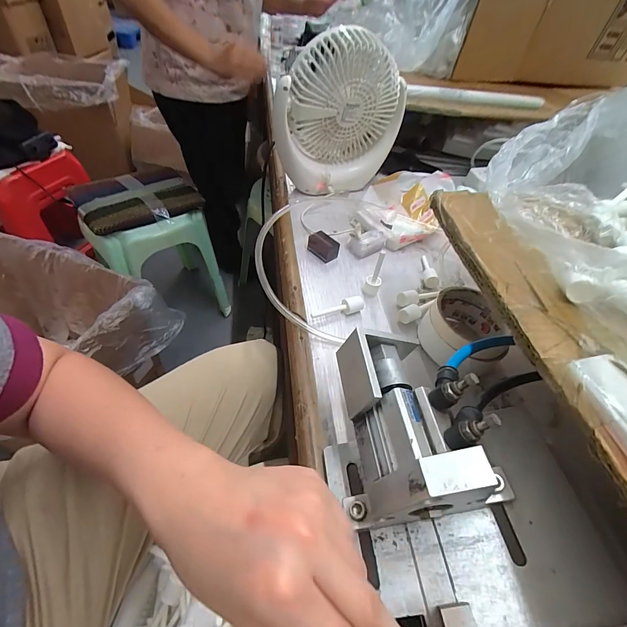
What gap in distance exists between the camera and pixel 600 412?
0.548 ft

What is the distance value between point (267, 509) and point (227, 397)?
0.228 meters

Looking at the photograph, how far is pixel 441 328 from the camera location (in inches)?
13.81

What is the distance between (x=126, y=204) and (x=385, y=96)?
76.2 centimetres

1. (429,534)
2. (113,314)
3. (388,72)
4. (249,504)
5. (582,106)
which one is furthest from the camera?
(113,314)

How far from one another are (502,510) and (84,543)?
0.346 m

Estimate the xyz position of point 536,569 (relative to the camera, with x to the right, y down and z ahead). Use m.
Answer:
(0.132, 0.152, 0.202)

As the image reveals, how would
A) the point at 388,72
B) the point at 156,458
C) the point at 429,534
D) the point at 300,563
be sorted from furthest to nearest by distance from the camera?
the point at 388,72, the point at 429,534, the point at 156,458, the point at 300,563

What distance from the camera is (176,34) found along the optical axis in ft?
2.186

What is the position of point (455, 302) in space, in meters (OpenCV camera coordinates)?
(0.163, -0.013, 0.389)

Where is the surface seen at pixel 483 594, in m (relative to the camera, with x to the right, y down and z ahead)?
(0.100, 0.166, 0.200)

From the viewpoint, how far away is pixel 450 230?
0.983 ft

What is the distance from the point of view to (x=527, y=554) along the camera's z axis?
207 mm

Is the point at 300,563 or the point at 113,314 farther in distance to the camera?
the point at 113,314

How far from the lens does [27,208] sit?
40.75 inches

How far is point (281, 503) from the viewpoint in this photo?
164 millimetres

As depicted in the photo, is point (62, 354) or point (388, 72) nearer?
point (62, 354)

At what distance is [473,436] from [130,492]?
0.638 feet

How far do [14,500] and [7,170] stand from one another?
3.494ft

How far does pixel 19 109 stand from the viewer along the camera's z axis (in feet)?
3.434

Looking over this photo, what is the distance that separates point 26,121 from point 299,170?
1.045m

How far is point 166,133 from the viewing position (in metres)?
1.602
